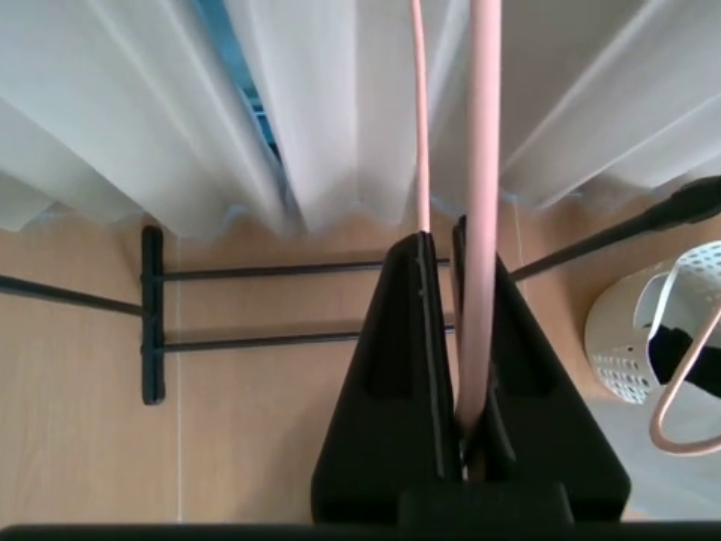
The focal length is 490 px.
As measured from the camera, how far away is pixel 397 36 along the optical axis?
52.0 centimetres

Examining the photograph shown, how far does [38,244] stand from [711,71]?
4.440 ft

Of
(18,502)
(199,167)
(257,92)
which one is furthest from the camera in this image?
(18,502)

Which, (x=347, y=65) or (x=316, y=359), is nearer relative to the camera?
(x=347, y=65)

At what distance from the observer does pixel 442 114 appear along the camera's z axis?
744 millimetres

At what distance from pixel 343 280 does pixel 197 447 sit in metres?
0.49

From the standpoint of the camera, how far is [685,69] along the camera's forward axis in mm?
601

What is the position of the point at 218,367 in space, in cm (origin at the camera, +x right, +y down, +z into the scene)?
(-32.1, 22.1, 114.9)

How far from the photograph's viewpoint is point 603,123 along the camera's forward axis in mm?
782

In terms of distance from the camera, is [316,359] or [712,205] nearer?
[712,205]

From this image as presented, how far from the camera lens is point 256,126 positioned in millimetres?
675

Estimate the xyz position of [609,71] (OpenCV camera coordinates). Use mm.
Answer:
(365, -293, 686)

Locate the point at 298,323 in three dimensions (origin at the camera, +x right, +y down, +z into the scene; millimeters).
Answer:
(-144, 124, 1169)

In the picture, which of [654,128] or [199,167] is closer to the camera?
[654,128]

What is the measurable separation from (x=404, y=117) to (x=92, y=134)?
41.0 cm

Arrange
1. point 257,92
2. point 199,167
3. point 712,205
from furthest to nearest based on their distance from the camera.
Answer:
point 199,167 > point 257,92 > point 712,205

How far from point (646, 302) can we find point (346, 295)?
651 millimetres

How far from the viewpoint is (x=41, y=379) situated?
44.93 inches

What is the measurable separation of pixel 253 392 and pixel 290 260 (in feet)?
1.04

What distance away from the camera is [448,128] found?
0.83 m

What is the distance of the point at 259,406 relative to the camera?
44.70 inches

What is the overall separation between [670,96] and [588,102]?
0.13m

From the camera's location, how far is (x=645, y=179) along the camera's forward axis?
1.01 m
